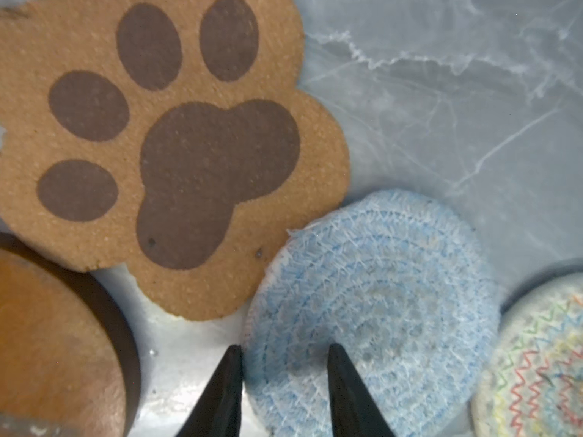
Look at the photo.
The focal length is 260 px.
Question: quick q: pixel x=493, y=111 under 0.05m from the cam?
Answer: no

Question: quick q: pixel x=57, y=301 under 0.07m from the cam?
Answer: no

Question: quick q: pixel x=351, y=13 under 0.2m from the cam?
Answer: yes

